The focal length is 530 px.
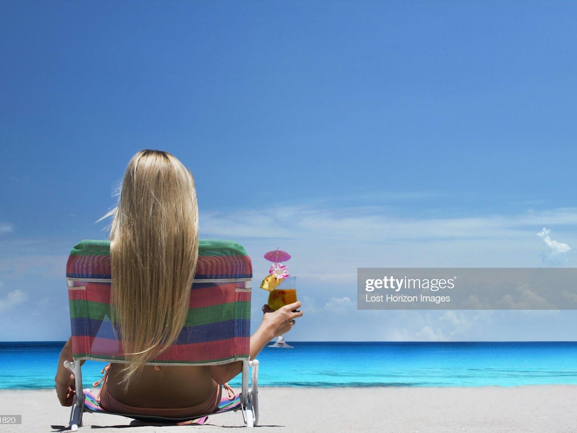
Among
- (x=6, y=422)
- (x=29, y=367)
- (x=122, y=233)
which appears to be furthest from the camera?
(x=29, y=367)

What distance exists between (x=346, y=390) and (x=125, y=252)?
30.9ft

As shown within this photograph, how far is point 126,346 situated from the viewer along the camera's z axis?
1765 mm

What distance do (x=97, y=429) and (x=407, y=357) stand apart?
1860 cm

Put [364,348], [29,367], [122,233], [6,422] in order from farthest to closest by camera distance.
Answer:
[364,348] → [29,367] → [6,422] → [122,233]

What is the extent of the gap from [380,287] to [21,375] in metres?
10.3

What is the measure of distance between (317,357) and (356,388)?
8181 mm

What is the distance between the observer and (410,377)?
533 inches

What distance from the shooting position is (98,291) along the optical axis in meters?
1.79

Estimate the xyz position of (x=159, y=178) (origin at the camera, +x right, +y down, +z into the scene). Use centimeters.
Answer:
(-42, -12, 171)

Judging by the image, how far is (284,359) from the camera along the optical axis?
1750 cm

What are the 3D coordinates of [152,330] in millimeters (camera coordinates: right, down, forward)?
(-442, 372, 1729)

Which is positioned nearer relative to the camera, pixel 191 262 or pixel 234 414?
pixel 191 262

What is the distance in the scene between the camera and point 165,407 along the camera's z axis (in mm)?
1917

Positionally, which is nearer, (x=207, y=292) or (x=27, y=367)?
(x=207, y=292)

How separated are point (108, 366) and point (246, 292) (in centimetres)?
70

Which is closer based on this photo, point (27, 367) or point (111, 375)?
point (111, 375)

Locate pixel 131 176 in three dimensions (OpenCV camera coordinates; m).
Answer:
(-0.51, -0.13, 1.72)

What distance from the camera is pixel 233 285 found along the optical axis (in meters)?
1.79

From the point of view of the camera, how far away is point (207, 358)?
1.82m

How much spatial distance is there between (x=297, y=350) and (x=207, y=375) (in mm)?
20236

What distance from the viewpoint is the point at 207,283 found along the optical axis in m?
1.77

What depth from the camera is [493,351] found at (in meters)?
22.2
